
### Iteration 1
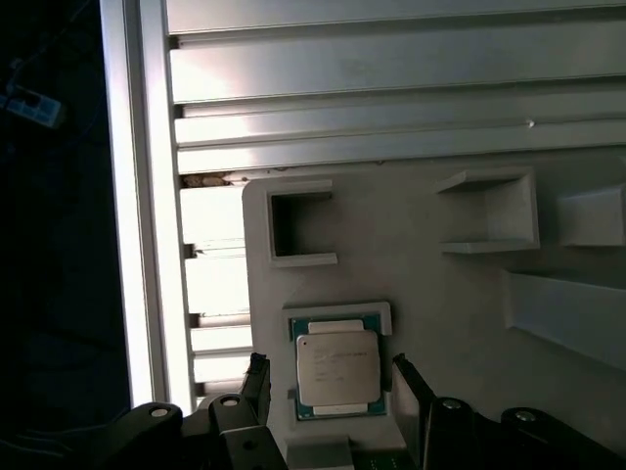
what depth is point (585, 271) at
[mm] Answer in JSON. {"answer_mm": 218}
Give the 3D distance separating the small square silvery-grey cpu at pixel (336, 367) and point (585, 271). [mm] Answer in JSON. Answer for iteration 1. {"answer_mm": 151}

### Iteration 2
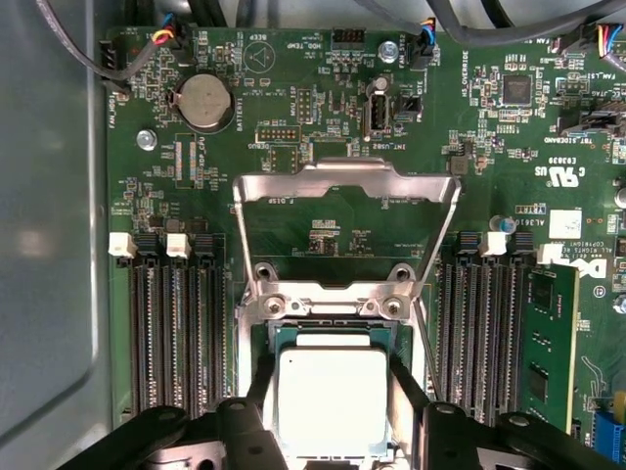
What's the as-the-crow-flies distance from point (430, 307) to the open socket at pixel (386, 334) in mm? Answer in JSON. {"answer_mm": 22}
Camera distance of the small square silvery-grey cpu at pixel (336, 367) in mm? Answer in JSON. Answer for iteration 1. {"answer_mm": 200}
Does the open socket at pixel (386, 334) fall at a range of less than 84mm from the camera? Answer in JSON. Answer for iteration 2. {"answer": false}
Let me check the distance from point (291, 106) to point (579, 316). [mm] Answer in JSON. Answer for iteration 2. {"answer_mm": 148}
